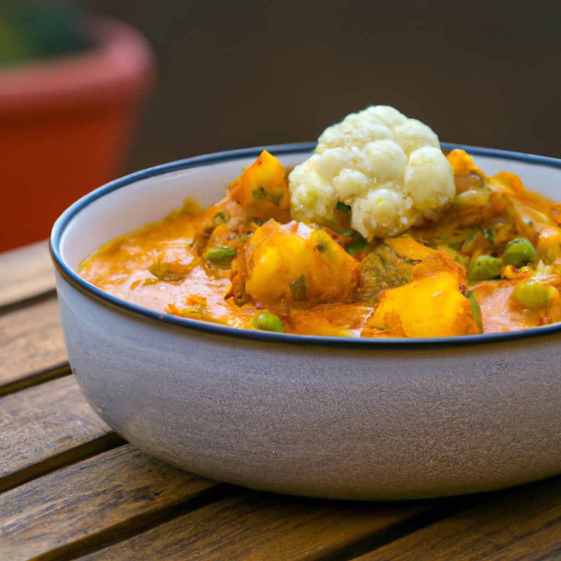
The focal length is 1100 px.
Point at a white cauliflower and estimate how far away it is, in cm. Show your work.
Location: (373, 172)
Edges: (289, 186), (447, 161)
Size in pixels = √((447 − 289)² + (186 − 161)²) = 160 px
True size ≈ 4.6 cm
Distance from the camera = focal length × true size / size in pixels = 1100 × 4.6 / 160 = 31.6 cm
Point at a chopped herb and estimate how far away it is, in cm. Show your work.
Location: (169, 272)
Edges: (150, 272), (192, 269)
Size in pixels = √((192 − 150)² + (272 − 269)²) = 42 px
True size ≈ 1.2 cm
Distance from the camera = focal length × true size / size in pixels = 1100 × 1.2 / 42 = 31.4 cm
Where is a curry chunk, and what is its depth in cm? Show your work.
Location: (295, 265)
Edges: (235, 260), (357, 273)
Size in pixels = √((357 − 235)² + (273 − 260)²) = 123 px
True size ≈ 3.2 cm
Distance from the camera = focal length × true size / size in pixels = 1100 × 3.2 / 123 = 28.6 cm
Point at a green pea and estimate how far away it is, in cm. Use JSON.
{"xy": [532, 293], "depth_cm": 28.7}
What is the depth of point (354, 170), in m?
0.314
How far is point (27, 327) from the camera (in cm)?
37.8
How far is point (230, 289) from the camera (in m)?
0.302
